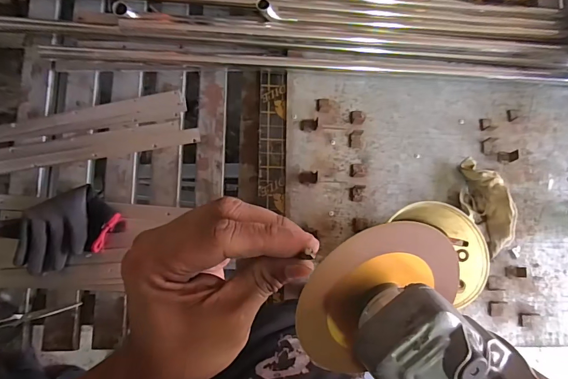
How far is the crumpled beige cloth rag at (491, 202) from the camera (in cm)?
67.4
